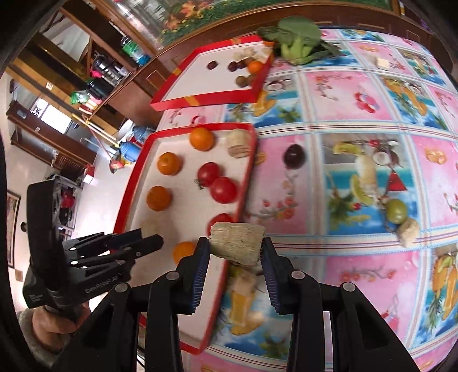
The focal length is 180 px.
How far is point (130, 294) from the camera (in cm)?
6.3
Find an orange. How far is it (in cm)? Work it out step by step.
Position in the image: (158, 198)
Edges: (152, 210), (164, 187)
Apparent span = sqrt((164 - 152)**2 + (210 - 187)**2) = 26 px
Physical span ~ 3.6 cm
Distance = focal length * physical span / apparent span = 180 * 3.6 / 26 = 24.9 cm
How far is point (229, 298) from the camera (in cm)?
18.1
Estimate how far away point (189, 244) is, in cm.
19.3
